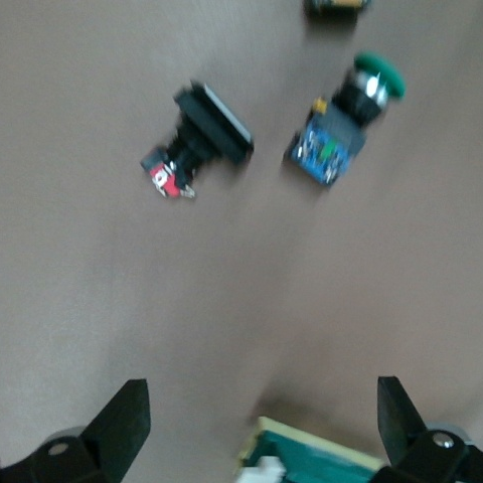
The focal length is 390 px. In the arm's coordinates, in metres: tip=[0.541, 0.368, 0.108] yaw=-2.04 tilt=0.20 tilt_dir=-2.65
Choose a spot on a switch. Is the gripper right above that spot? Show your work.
Switch: pixel (313, 467)
Going straight down, the gripper lands at: (245, 292)
Offset right in the picture ≈ 0.040 m
Offset up in the picture ≈ -0.122 m
Picture right, in the arm's axes = (cos(yaw), sin(yaw)) = (cos(-2.04), sin(-2.04)) = (-0.452, -0.892)
Picture up, in the arm's axes = (-sin(yaw), cos(yaw)) = (0.892, -0.452)
Move = offset right × picture right + offset up × picture up = 0.040 × (-0.452, -0.892) + (-0.122) × (0.892, -0.452) = (-0.127, 0.019) m
New position = tip + move = (0.541, 0.368) + (-0.127, 0.019) = (0.414, 0.387) m
Distance to move = √((-0.127)² + 0.019²) = 0.128 m
Lined up (within 0.02 m)? 0.128 ≥ 0.02, so no
